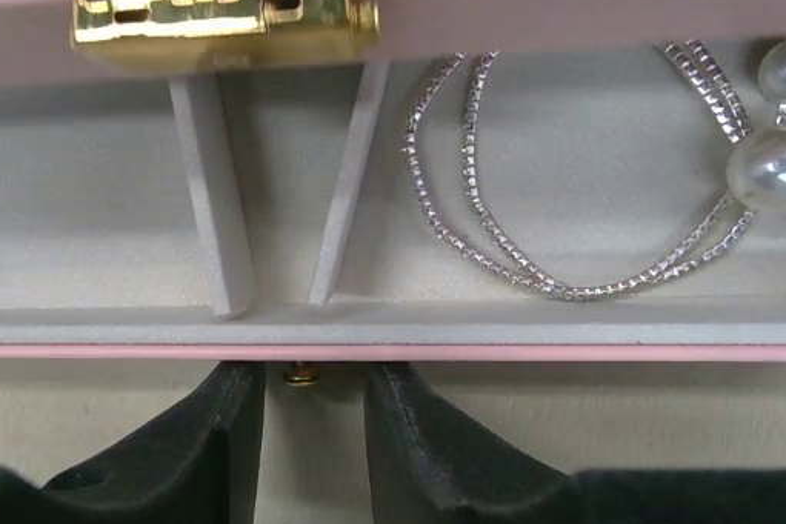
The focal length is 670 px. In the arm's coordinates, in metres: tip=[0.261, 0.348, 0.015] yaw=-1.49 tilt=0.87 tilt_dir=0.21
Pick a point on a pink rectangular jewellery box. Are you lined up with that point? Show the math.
Pink rectangular jewellery box: at (20, 203)
Spot straight below the gripper: (312, 352)
Gap right in the image: about -0.069 m
Gap up in the image: about 0.035 m
Image right, in the arm's axes = (cos(yaw), sin(yaw)) = (cos(-1.49), sin(-1.49)) = (0.081, -0.997)
Image up, in the arm's axes = (-sin(yaw), cos(yaw)) = (0.997, 0.081)
Move = gap right * image right + gap up * image up = -0.069 * (0.081, -0.997) + 0.035 * (0.997, 0.081) = (0.029, 0.072) m
New position = tip + move = (0.261, 0.348) + (0.029, 0.072) = (0.290, 0.420) m
Length of the move = sqrt(0.029^2 + 0.072^2) = 0.078 m
Lined up (within 0.02 m)? 0.078 >= 0.02, so no
